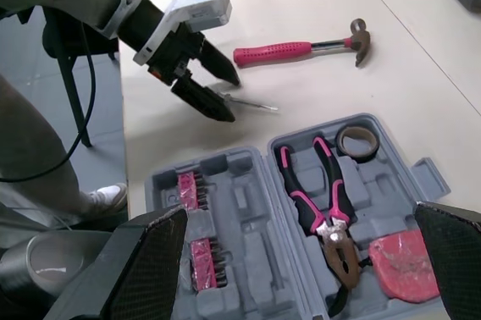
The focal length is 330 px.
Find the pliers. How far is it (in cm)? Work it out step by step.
Position in the image: (340, 248)
Endpoints: (300, 223), (352, 205)
Size in the image = √((352 − 300)² + (223 − 205)²) = 55 px
True size ≈ 4.9 cm
Distance from the camera = focal length × true size / size in the image = 330 × 4.9 / 55 = 29.4 cm
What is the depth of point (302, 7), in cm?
49.1
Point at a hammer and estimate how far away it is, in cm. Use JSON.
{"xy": [358, 42], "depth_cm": 42.2}
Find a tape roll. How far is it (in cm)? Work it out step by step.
Position in the image: (356, 132)
Endpoints: (338, 132), (376, 152)
Size in the image = √((376 − 338)² + (152 − 132)²) = 43 px
True size ≈ 4.4 cm
Distance from the camera = focal length × true size / size in the image = 330 × 4.4 / 43 = 33.8 cm
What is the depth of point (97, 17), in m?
0.309
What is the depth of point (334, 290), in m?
0.265
